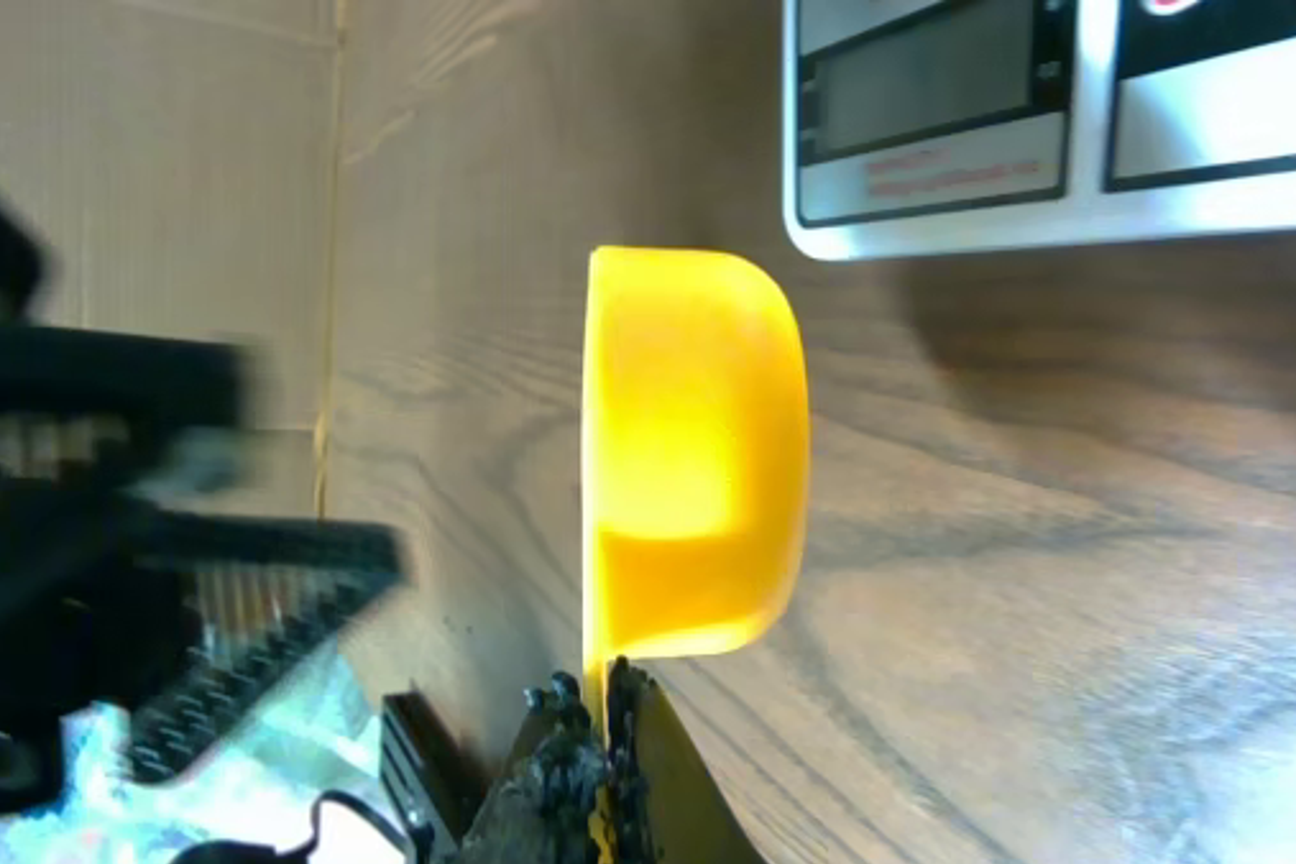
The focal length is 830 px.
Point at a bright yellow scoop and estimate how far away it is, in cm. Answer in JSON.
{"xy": [694, 354], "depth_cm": 10.4}
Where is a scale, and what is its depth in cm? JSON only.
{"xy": [1005, 123], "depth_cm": 14.5}
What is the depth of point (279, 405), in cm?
82.8
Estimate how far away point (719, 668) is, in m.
0.247
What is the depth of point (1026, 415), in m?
0.160
